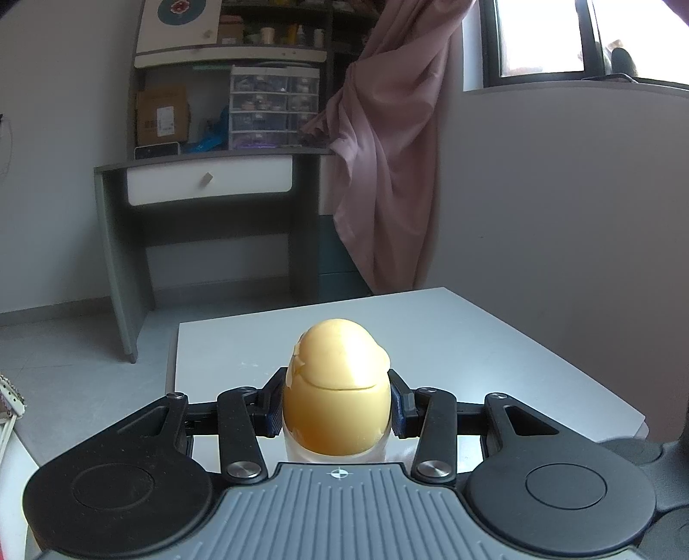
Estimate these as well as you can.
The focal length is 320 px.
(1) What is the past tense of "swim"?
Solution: Swam
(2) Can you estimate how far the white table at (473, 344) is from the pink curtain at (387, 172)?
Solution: Around 84.8 centimetres.
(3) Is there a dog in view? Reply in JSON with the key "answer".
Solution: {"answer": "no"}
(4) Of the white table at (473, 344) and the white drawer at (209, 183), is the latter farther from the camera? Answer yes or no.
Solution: Yes
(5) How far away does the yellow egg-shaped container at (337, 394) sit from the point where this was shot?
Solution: It's roughly 9.9 centimetres from the lens.
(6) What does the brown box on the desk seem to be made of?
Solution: Cardboard
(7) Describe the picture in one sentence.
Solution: A black and grey gripper holds a rounded yellow object in front of a white table, with a desk with shelves, a pink curtain and a window behind.
